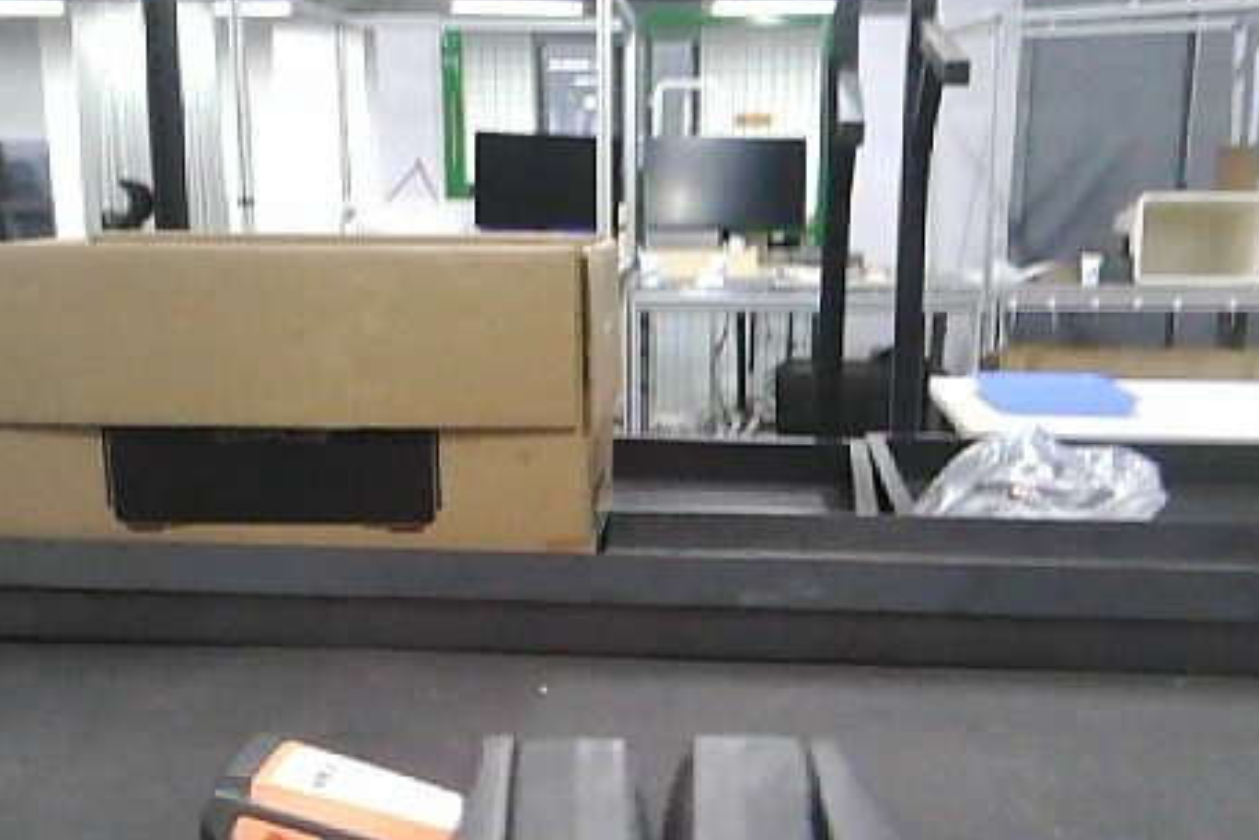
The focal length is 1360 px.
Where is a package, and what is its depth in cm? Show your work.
Pixel: (1009, 476)
Opposite edges: (943, 471), (1158, 475)
Apparent size = sqrt((1158 - 943)**2 + (475 - 471)**2) = 215 px
Real size ~ 27.2 cm
Depth = focal length * real size / apparent size = 1360 * 27.2 / 215 = 172.1 cm
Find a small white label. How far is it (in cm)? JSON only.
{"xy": [310, 772], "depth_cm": 38.6}
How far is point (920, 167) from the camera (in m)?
1.974
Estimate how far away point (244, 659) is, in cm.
100.2
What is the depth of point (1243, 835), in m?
0.736
